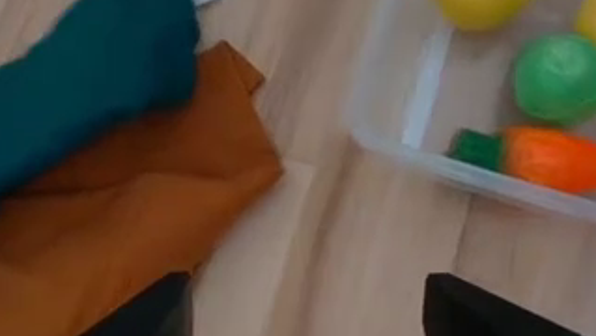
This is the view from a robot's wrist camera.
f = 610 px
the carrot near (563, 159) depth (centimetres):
33
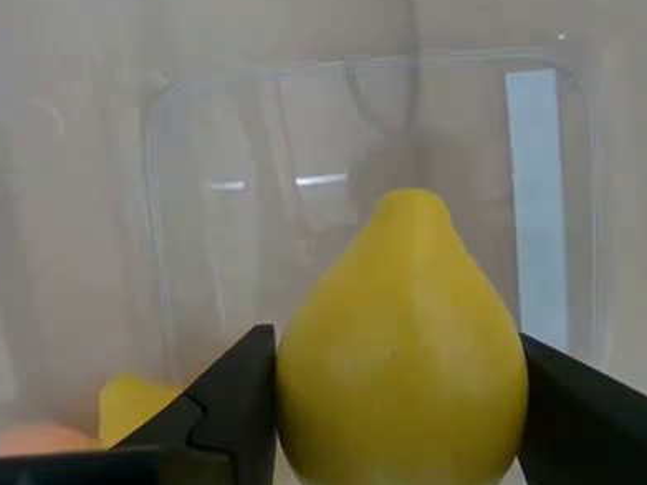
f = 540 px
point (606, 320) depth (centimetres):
14
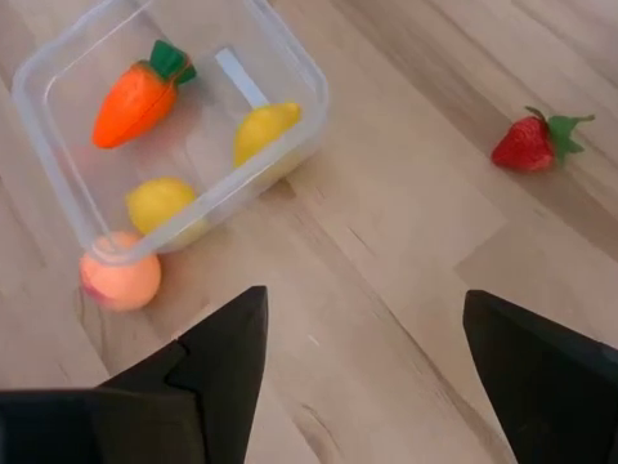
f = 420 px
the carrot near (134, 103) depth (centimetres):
30
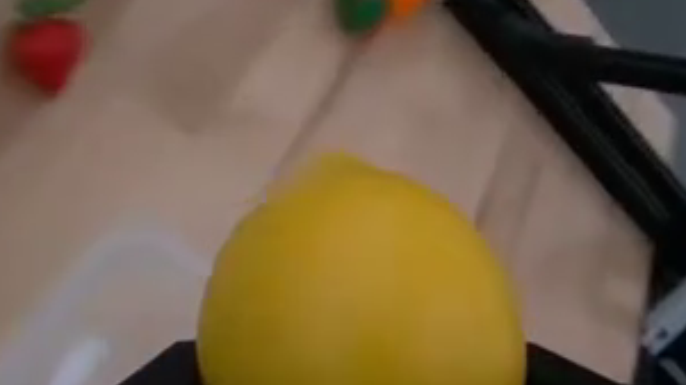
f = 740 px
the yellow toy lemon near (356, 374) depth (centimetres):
8
